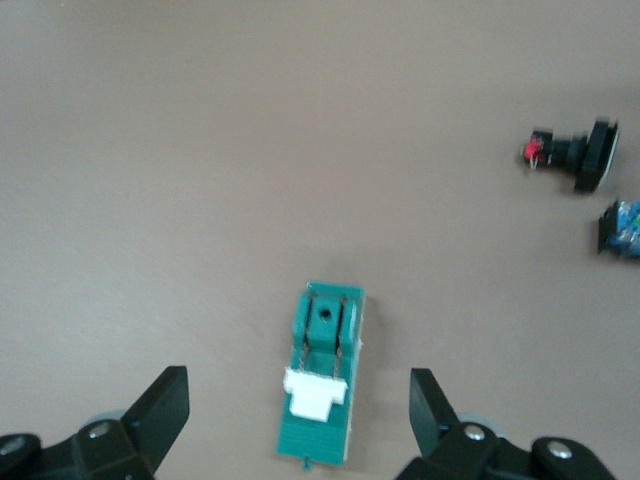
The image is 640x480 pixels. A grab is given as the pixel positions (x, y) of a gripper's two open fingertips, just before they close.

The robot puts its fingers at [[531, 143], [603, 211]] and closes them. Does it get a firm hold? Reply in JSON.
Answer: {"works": false, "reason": "slips"}

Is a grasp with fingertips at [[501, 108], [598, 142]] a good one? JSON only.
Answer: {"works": false, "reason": "finger_hits_object"}

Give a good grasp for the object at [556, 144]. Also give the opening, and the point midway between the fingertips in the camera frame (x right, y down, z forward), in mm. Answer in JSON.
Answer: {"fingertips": [[515, 135], [612, 181]], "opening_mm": 85, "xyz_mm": [204, -74, 329]}

